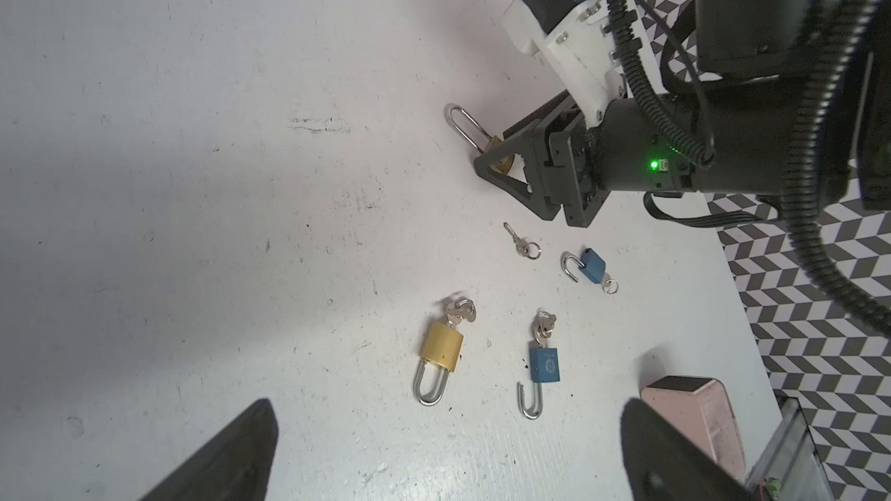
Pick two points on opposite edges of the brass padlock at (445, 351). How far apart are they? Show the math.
Physical size: about 2.5 cm
Opposite edges: (423, 342), (458, 357)
Apparent size = sqrt((458 - 423)^2 + (357 - 342)^2) = 38 px
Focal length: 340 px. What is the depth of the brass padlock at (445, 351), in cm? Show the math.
Depth = focal length * physical size / apparent size = 340 * 2.5 / 38 = 22.4 cm
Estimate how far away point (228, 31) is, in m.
0.219
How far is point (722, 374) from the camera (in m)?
0.438
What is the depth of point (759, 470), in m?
0.424
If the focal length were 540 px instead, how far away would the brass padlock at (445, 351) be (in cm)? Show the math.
Depth = focal length * physical size / apparent size = 540 * 2.5 / 38 = 35.5 cm
